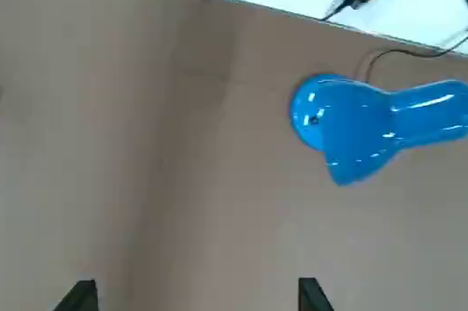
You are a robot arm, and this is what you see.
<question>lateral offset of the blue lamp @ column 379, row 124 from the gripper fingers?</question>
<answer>Right: 14.8 centimetres</answer>
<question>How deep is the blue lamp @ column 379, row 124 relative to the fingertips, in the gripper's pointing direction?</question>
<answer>15.6 centimetres</answer>
